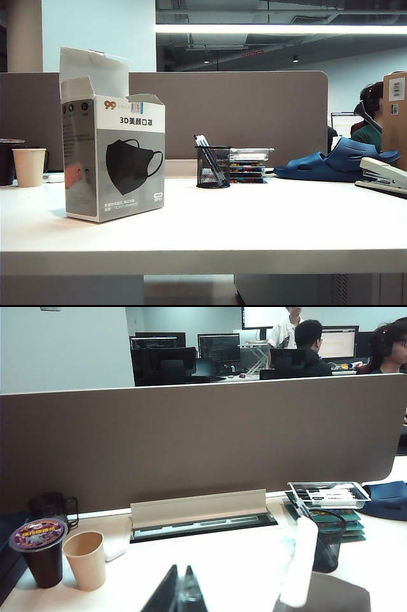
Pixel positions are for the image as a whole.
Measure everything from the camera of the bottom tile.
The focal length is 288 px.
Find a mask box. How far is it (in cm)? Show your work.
Location: (298, 562)
Opposite edges: (292, 560), (313, 565)
Span in pixels = √((313 − 292)² + (565 − 560)²) = 22 px
True span ≈ 2.0 cm
Depth = focal length × true span ÷ span in pixels = 288 × 2.0 ÷ 22 = 26.2 cm
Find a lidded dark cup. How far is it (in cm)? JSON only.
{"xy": [41, 551], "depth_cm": 51.2}
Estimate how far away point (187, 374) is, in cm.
172.4
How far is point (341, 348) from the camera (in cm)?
388.4
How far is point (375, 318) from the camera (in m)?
3.877
